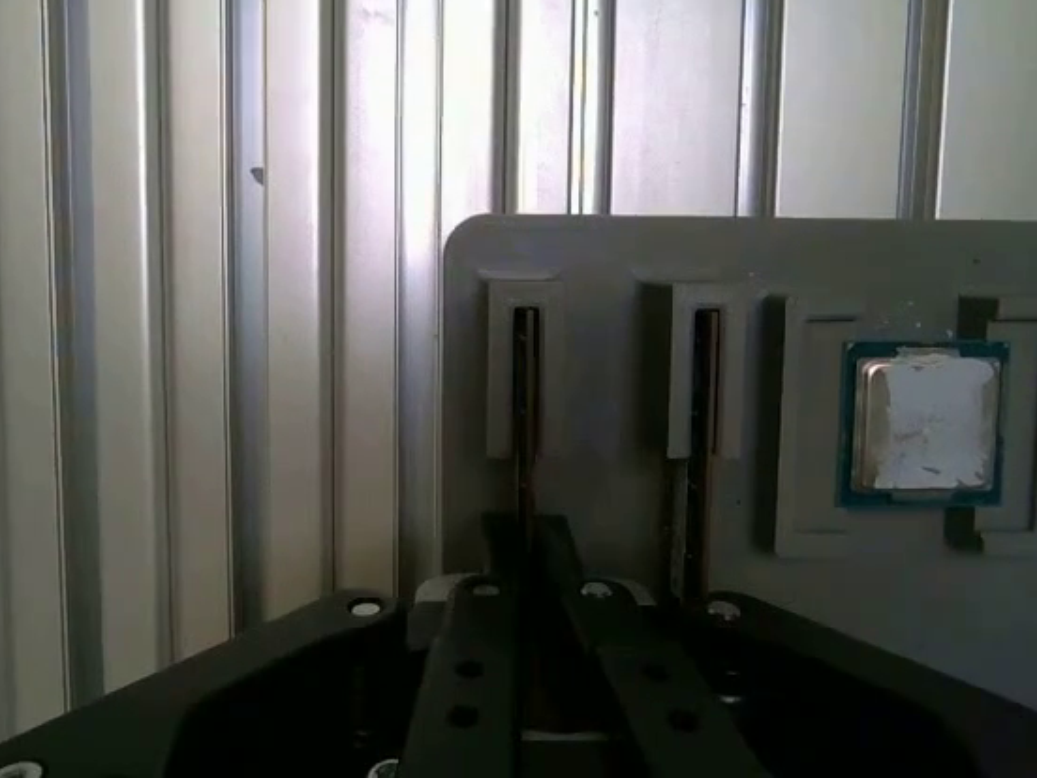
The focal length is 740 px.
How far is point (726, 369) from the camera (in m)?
0.147
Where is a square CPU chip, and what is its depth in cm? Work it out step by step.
Position in the image: (923, 403)
Opposite edges: (923, 344), (923, 504)
Size in the image = 504 − 344 = 160 px
Real size ≈ 3.6 cm
Depth = focal length × real size / size in the image = 740 × 3.6 / 160 = 16.6 cm
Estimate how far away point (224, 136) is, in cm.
16.8
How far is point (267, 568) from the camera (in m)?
0.177
